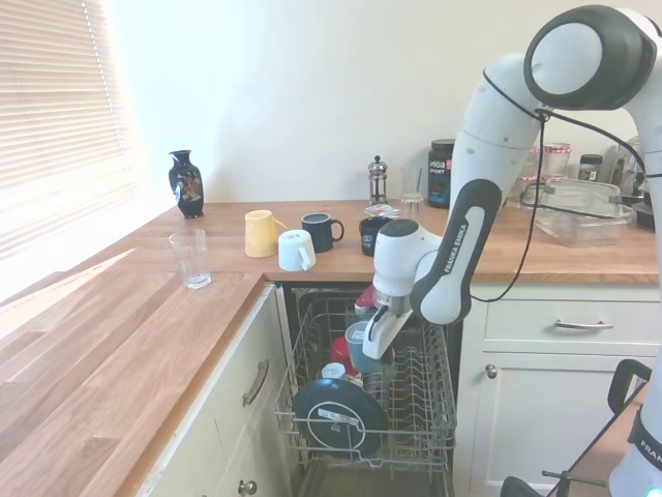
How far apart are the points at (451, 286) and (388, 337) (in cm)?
22.6
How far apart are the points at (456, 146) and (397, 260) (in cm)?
22.3
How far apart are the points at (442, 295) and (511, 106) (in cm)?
28.9
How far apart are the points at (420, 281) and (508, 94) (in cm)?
29.6
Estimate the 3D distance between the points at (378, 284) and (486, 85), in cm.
39.4
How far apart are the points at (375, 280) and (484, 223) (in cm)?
26.7
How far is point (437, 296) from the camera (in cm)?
65.0
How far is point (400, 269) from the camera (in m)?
0.746
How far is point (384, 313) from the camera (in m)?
0.793
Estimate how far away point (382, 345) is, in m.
0.798
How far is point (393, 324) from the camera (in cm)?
83.4
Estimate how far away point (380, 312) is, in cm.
78.8
